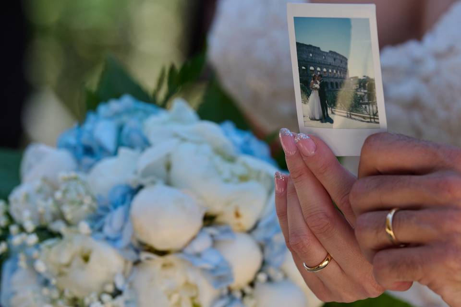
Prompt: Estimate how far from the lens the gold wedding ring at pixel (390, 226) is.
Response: About 41.5 centimetres.

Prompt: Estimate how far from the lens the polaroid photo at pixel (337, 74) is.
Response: About 47.7 centimetres.

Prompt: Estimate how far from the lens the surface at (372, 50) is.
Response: About 47.8 centimetres.

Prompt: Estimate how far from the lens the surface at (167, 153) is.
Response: About 62.1 centimetres.

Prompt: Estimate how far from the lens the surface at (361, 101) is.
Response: About 47.6 centimetres.

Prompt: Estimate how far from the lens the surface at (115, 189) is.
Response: About 61.0 centimetres.

